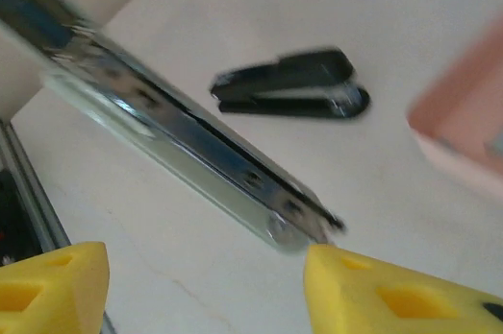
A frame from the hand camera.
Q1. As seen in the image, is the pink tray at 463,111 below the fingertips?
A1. No.

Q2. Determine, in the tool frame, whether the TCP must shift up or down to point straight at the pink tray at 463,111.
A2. The gripper should go down.

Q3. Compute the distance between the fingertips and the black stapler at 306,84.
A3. I estimate 243 millimeters.

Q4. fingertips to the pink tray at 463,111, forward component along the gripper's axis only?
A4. Estimated 180 millimeters.

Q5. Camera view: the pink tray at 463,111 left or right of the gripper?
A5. Looks like right.

